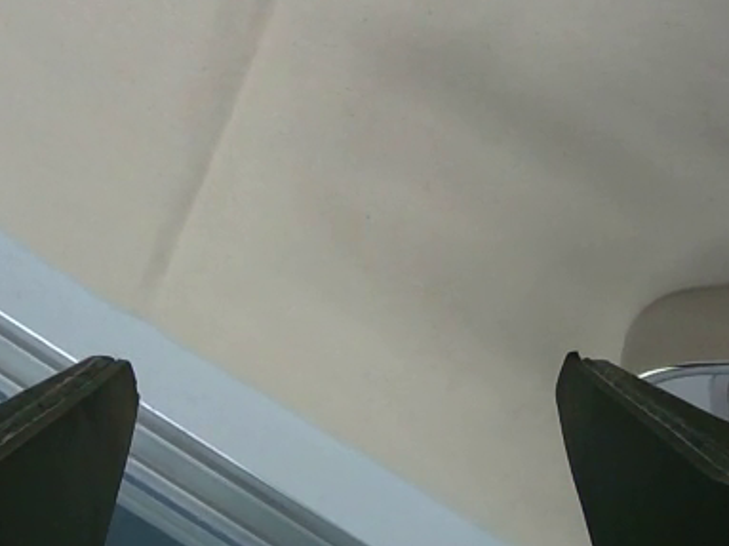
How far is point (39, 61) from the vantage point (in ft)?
0.834

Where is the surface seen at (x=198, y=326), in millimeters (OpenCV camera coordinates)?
(-67, 22, 302)

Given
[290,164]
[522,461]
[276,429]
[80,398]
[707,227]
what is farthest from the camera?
[276,429]

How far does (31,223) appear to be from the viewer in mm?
301

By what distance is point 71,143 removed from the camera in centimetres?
27.0

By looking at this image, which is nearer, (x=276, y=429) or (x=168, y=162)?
(x=168, y=162)

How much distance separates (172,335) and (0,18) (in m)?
0.135

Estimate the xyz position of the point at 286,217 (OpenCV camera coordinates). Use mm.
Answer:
(-27, -19, 257)

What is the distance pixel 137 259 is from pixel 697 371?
0.666 ft

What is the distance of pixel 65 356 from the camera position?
1.137 feet

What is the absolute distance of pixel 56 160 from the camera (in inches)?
10.91

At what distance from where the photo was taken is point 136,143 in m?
0.260

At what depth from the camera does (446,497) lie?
311 mm

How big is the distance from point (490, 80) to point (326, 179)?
0.063 metres

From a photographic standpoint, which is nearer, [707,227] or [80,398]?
[80,398]

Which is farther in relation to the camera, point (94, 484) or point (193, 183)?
point (193, 183)

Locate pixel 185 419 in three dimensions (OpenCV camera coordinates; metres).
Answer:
(-0.082, 0.067, 0.343)

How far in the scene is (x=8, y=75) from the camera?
262 mm

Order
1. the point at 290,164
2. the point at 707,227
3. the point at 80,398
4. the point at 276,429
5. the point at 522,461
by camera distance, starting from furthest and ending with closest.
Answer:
the point at 276,429, the point at 522,461, the point at 290,164, the point at 707,227, the point at 80,398

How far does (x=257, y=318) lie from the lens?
0.947 feet

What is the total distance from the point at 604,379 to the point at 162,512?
32.7cm

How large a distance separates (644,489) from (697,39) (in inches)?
5.01

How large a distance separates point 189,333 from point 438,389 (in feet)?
0.343
